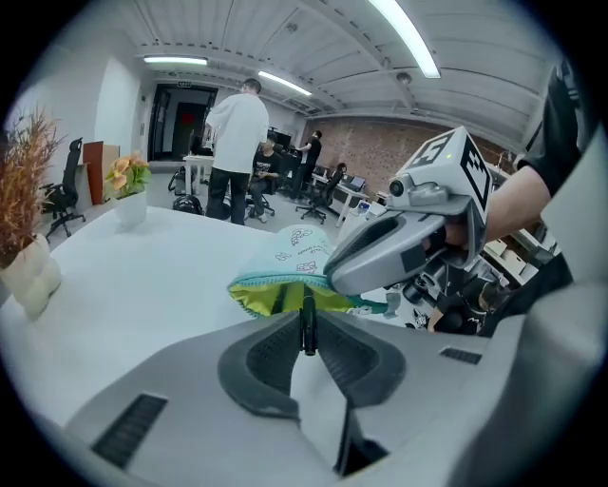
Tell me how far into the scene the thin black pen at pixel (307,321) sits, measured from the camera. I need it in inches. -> About 4.3 in from the camera.
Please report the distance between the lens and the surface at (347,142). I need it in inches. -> 118.0 in.
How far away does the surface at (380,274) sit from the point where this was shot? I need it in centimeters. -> 9.8 cm from the camera.
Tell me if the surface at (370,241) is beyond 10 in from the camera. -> nope
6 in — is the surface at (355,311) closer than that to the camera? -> yep
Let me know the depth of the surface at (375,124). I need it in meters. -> I'd estimate 2.390 m.
